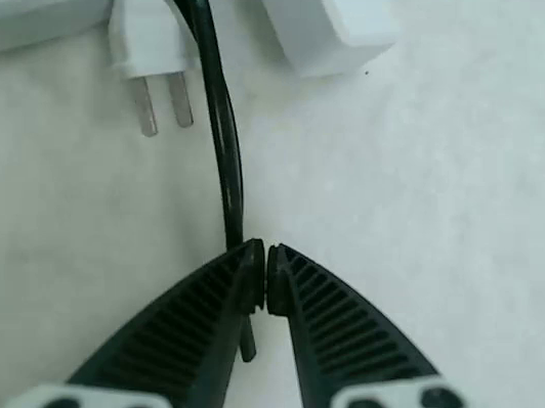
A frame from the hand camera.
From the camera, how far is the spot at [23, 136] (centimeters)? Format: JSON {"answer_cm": 13.8}
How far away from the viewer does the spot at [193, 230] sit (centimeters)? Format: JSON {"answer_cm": 13.6}
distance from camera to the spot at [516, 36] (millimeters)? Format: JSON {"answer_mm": 141}
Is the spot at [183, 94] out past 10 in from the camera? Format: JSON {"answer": false}
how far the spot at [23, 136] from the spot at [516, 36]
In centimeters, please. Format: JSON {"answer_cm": 15.2}
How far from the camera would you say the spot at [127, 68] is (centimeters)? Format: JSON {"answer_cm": 12.5}
